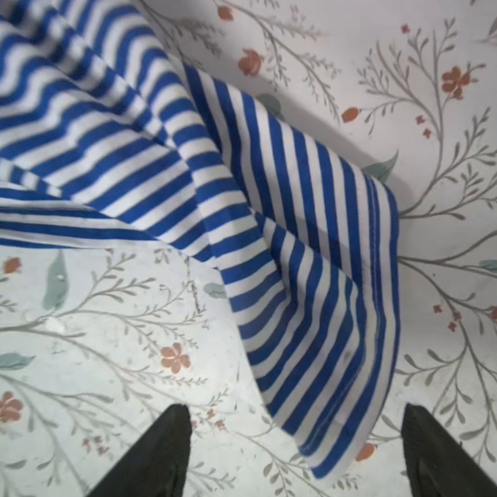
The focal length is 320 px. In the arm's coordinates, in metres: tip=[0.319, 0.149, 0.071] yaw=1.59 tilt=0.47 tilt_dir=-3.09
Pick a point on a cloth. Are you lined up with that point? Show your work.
Cloth: pixel (32, 127)
Going straight down, the gripper lands at: (299, 372)
Error right in the image ~ -0.099 m
Error up in the image ~ 0.091 m
Image right, in the arm's axes = (cos(yaw), sin(yaw)) = (cos(1.59), sin(1.59)) = (-0.019, 1.000)
Image up, in the arm's axes = (-sin(yaw), cos(yaw)) = (-1.000, -0.019)
Move = error right * image right + error up * image up = -0.099 * (-0.019, 1.000) + 0.091 * (-1.000, -0.019) = (-0.089, -0.101) m
Target = tip + move = (0.319, 0.149) + (-0.089, -0.101) = (0.230, 0.048) m
Length of the move = sqrt((-0.089)**2 + (-0.101)**2) = 0.135 m
Lined up (within 0.02 m)? 0.135 >= 0.02, so no
